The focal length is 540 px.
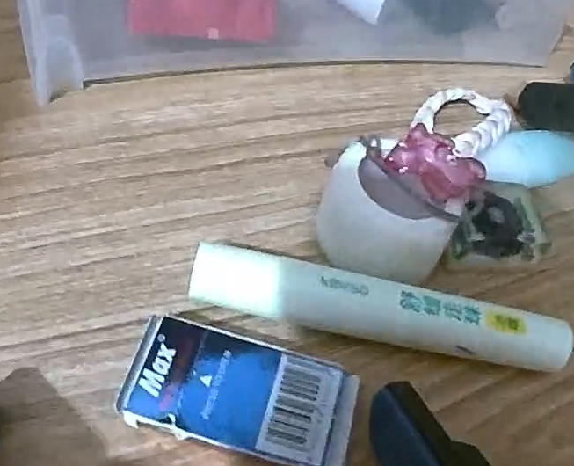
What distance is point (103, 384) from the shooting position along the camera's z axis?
119 mm

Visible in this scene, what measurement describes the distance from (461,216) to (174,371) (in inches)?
3.35

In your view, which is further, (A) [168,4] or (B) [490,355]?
(A) [168,4]

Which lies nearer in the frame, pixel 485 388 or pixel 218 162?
pixel 485 388

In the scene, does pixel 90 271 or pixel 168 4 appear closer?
pixel 90 271

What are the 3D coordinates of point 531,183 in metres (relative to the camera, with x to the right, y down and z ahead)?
(0.090, -0.018, 0.183)

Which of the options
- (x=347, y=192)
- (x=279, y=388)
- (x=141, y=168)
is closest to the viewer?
(x=279, y=388)

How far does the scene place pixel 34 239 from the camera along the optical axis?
0.462 ft

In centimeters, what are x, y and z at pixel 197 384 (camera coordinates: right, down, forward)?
(-1.9, 3.4, 11.6)

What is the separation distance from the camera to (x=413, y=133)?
0.149 m

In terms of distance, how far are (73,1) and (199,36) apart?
4.9cm

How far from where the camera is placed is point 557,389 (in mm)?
142

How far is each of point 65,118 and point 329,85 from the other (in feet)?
0.336

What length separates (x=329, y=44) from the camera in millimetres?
210

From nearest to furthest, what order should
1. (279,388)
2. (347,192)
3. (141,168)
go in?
(279,388), (347,192), (141,168)

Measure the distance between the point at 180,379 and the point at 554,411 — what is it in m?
0.106

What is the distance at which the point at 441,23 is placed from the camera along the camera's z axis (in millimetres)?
217

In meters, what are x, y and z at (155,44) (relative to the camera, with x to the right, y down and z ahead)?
(-0.045, -0.068, 0.181)

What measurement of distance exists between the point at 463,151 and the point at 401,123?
1.73 inches

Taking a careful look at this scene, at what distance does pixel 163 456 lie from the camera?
112mm

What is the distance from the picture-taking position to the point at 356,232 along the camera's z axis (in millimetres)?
138

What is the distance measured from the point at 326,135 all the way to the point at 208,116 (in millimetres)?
42

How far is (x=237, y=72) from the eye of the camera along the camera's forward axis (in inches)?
8.06
